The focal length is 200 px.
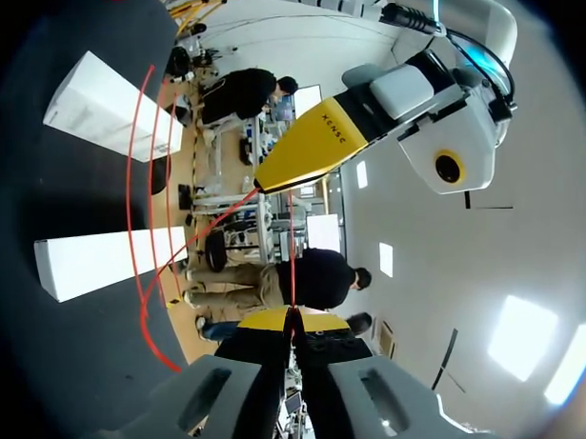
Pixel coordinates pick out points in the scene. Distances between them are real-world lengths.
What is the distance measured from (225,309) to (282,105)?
2722 mm

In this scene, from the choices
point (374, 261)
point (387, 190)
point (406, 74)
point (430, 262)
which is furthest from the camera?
point (374, 261)

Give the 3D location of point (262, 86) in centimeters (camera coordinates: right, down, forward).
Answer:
(-24.7, -108.0, 135.6)

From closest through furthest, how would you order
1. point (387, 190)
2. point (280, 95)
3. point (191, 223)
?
point (280, 95) → point (191, 223) → point (387, 190)

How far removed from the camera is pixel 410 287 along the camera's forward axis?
8.169ft

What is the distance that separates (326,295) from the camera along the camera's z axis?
4.808 feet

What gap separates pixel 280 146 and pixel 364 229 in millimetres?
4785

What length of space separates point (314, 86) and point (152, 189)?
220.9cm

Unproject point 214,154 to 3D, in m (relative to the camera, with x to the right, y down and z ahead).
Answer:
(-1.017, -0.845, 2.386)

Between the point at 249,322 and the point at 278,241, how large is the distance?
7.160 ft

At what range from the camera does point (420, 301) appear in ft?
7.059

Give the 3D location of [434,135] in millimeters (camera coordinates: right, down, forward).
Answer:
(101, -60, 109)

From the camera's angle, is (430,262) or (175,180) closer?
(175,180)

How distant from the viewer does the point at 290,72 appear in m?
2.621

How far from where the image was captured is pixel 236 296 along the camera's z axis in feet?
5.019

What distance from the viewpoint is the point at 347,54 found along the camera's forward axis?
2166 millimetres

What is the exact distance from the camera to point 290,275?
1497 mm

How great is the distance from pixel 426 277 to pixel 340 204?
3967 millimetres

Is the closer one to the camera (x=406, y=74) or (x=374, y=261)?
(x=406, y=74)

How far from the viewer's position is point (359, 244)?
16.242ft

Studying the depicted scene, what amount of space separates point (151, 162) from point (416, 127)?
0.349 metres

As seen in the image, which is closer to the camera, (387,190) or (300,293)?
(300,293)

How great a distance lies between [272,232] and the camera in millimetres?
2103
